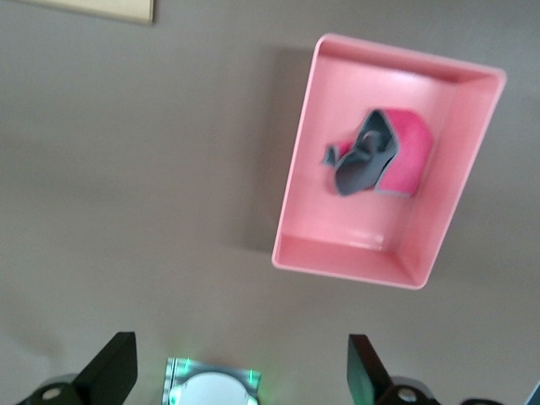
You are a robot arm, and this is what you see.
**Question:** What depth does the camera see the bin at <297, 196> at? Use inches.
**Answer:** 24 in

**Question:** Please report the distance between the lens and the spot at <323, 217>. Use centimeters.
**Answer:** 62 cm

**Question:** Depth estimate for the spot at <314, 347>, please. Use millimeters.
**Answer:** 706 mm

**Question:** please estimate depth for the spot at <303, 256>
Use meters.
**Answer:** 0.57 m

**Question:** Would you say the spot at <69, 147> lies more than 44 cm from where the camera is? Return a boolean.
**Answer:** true

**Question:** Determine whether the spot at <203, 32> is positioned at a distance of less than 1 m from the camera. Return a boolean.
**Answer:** true

